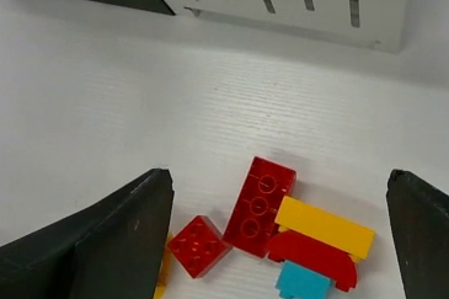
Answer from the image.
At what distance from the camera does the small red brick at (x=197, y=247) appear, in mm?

336 mm from the camera.

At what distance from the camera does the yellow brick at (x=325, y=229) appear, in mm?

313 mm from the camera.

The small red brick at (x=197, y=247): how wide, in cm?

About 3 cm.

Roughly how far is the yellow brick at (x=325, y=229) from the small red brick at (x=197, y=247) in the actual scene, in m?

Roughly 0.09 m in a straight line.

